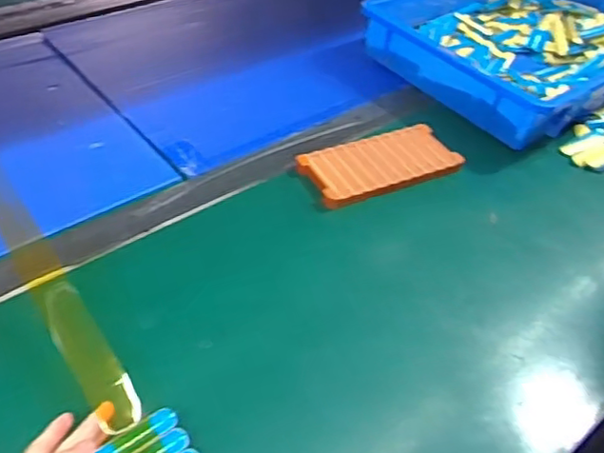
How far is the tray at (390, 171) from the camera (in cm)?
65.6
